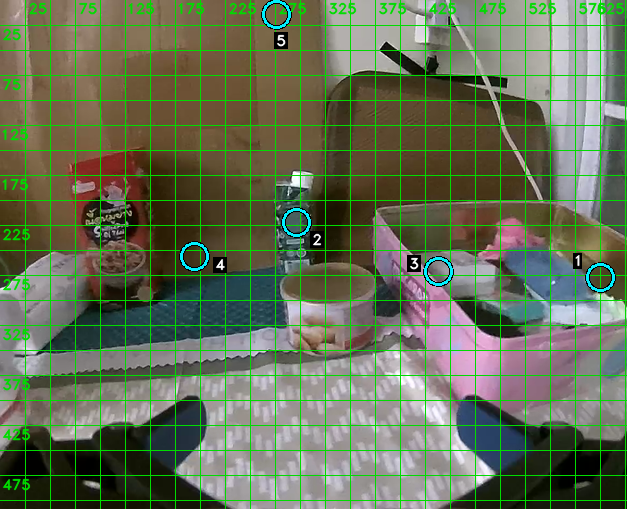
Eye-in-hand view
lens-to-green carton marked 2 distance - 49.4 cm
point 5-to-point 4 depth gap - 9.6 cm
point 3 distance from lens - 36.1 cm
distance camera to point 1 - 42.3 cm
